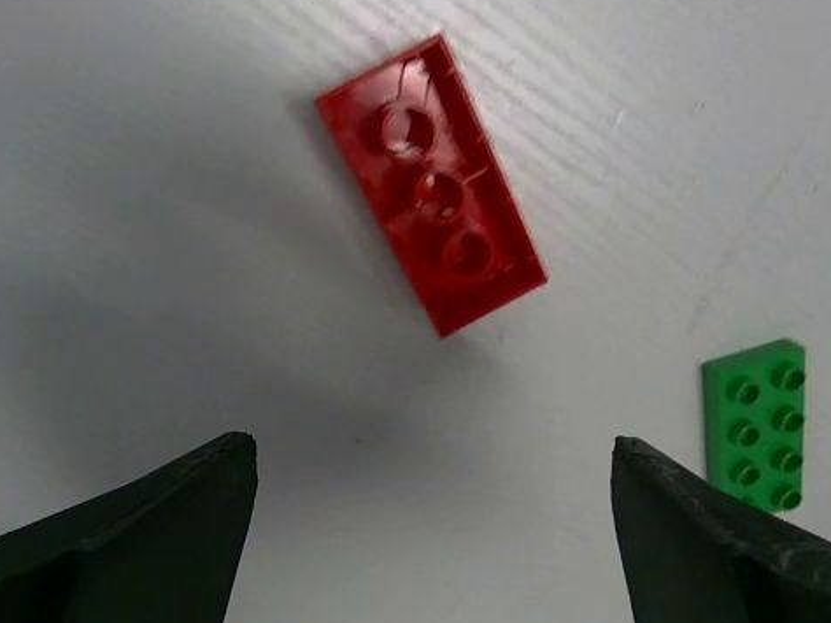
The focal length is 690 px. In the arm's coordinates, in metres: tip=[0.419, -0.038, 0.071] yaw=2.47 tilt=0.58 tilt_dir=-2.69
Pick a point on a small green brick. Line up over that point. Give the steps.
Small green brick: pixel (754, 385)
Going straight down, the gripper lands at: (386, 366)
Offset right in the image ≈ 0.113 m
Offset up in the image ≈ -0.012 m
Image right, in the arm's axes = (cos(yaw), sin(yaw)) = (cos(2.47), sin(2.47)) = (-0.783, 0.622)
Image up, in the arm's axes = (-sin(yaw), cos(yaw)) = (-0.622, -0.783)
Move = offset right × image right + offset up × image up = 0.113 × (-0.783, 0.622) + (-0.012) × (-0.622, -0.783) = (-0.081, 0.080) m
Goal = tip + move = (0.419, -0.038) + (-0.081, 0.080) = (0.338, 0.042) m
Length of the move = √((-0.081)² + 0.080²) = 0.114 m
Lined up before moving (within 0.02 m)? 0.114 ≥ 0.02, so no
